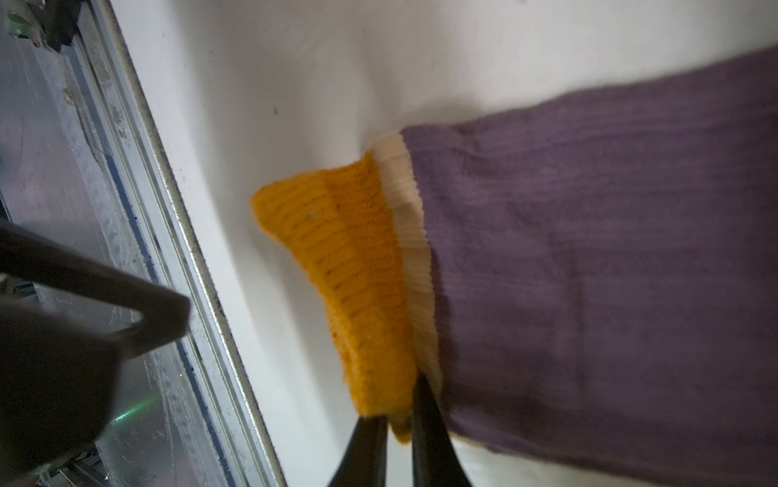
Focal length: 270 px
how to center the jaws on the blue-grey pillow at pixel x=270, y=199? left or right, up or down, how much
(in mm)
Don't guess: give "unknown" if it isn't shown.
Answer:
unknown
